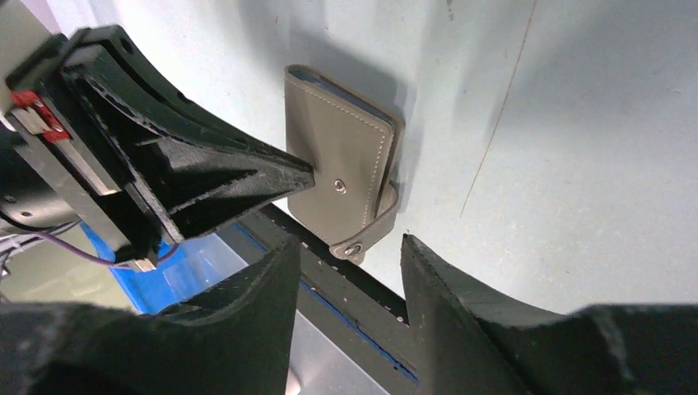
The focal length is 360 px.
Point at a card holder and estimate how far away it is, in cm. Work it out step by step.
Position in the image: (342, 133)
Opposite edges: (344, 87), (344, 258)
Apparent size = 258 - 87 = 171 px
Physical size ~ 8.9 cm
Distance from the camera = focal length * physical size / apparent size = 360 * 8.9 / 171 = 18.7 cm
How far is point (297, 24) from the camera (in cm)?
18.9
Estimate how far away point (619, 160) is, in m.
0.117
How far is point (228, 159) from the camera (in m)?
0.180
